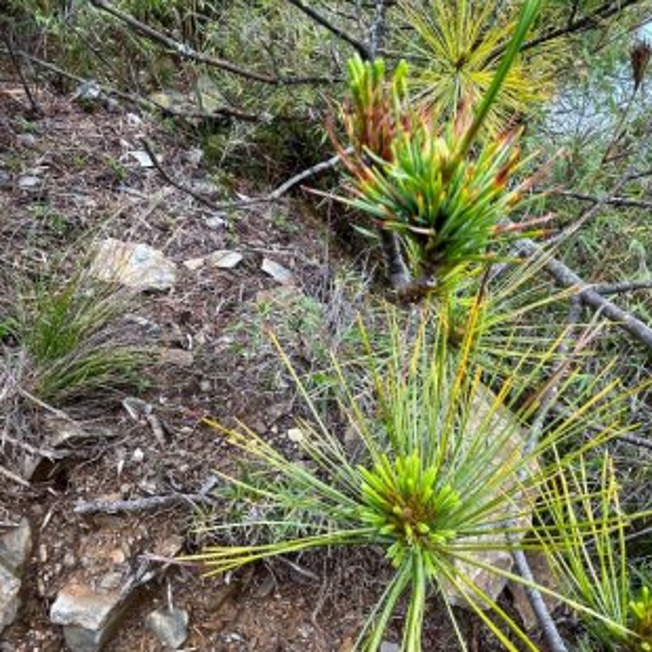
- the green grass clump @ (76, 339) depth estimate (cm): 104.4
